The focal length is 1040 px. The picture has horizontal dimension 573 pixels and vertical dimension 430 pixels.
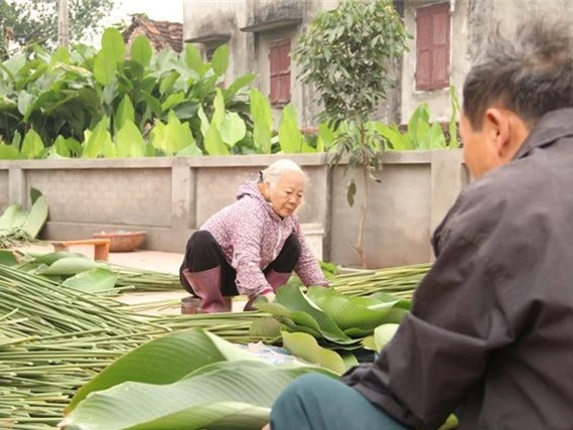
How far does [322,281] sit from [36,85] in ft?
28.4

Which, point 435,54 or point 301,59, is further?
point 435,54

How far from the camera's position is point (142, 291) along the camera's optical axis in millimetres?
5503

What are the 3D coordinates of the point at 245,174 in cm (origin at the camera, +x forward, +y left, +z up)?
(842, 34, 33)

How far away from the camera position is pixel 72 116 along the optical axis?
1182 cm

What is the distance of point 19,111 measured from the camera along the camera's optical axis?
464 inches

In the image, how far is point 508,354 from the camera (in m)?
1.44

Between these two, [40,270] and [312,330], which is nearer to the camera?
[312,330]

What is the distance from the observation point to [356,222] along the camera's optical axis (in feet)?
24.7

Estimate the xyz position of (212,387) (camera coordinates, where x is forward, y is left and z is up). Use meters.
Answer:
(2.03, 0.14, -0.34)

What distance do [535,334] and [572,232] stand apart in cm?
15

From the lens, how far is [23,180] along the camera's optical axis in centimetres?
1086

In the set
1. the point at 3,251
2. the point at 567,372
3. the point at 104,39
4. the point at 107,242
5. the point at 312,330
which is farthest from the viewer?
the point at 104,39

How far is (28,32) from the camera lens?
2758 cm

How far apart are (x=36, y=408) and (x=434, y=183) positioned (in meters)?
4.83

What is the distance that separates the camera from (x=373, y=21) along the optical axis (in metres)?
7.44

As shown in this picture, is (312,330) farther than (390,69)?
No

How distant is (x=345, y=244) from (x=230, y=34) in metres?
9.30

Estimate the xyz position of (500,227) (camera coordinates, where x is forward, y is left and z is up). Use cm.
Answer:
(141, -29, -2)

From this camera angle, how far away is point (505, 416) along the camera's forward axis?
1433 mm

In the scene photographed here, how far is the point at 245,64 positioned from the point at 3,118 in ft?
16.3

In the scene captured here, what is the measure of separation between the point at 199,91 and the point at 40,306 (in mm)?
8653

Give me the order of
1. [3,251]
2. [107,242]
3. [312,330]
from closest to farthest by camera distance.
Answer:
[312,330] < [3,251] < [107,242]
